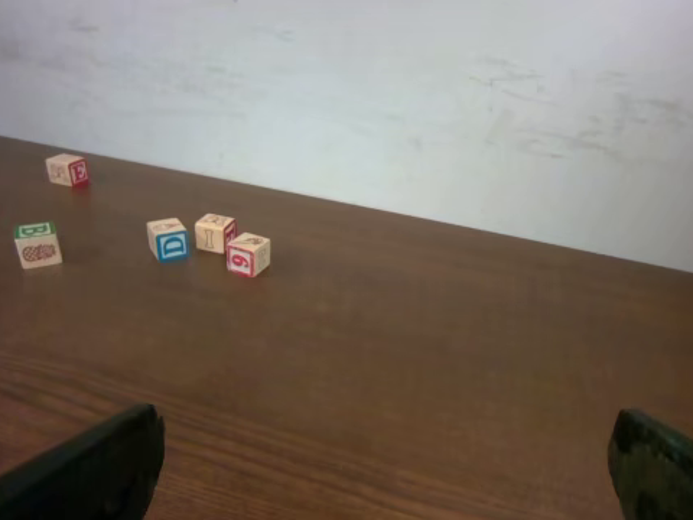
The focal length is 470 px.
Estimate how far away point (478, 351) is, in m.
0.405
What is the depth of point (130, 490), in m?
0.084
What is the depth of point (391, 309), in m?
0.442
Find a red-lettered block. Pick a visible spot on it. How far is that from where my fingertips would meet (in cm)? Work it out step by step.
Where the fingertips would meet: at (383, 430), depth: about 9.5 cm
Red-lettered block: at (249, 250), depth: about 44.5 cm
Ahead = object depth - fingertip depth = 44.5 - 9.5 = 35.0 cm
Right of the fingertips: about -12.8 cm
Down from the fingertips: about -4.2 cm
Straight-line distance = sqrt(ahead^2 + right^2 + down^2) = sqrt(35.0^2 + (-12.8)^2 + (-4.2)^2) = 37.5 cm
